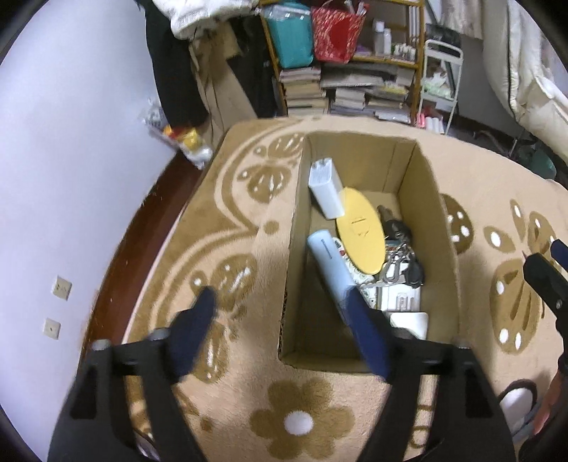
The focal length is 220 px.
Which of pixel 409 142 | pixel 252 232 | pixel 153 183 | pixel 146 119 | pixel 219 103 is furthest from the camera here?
pixel 153 183

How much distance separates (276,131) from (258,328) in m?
0.41

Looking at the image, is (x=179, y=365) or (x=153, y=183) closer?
(x=179, y=365)

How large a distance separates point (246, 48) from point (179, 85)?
15.36 inches

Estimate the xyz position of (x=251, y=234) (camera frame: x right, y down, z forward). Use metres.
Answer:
(-0.045, 0.004, 0.333)

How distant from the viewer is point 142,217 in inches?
38.13

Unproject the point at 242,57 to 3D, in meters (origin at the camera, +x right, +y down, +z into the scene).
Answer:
(-0.186, -0.850, 0.805)

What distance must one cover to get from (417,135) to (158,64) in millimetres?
963

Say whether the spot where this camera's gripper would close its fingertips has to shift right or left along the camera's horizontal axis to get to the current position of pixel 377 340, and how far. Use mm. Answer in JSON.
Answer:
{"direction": "right", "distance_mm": 38}

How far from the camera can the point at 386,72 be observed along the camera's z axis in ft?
2.50

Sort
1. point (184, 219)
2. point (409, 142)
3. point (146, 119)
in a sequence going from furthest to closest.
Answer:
point (146, 119) > point (184, 219) > point (409, 142)

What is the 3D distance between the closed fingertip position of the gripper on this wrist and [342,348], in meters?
0.15

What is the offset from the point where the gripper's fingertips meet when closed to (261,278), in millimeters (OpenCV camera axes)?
(-26, 27, 156)

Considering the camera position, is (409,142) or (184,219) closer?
(409,142)

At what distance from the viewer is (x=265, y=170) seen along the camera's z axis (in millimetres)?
401

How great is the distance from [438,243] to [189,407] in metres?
0.36

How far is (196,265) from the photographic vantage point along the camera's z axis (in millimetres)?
326

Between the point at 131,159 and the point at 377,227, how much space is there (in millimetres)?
1075

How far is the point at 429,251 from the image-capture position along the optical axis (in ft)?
0.63

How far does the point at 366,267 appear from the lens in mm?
228

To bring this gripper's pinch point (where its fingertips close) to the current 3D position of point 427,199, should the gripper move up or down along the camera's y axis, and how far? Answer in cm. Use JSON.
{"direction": "up", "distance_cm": 7.0}

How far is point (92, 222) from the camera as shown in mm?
704

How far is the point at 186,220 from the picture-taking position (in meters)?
0.38

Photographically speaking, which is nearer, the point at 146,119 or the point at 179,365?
the point at 179,365

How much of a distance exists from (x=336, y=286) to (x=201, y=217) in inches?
10.71

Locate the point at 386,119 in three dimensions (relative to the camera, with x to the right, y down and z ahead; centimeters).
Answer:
(53.6, -57.1, 91.3)

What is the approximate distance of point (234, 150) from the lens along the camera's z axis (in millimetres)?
466
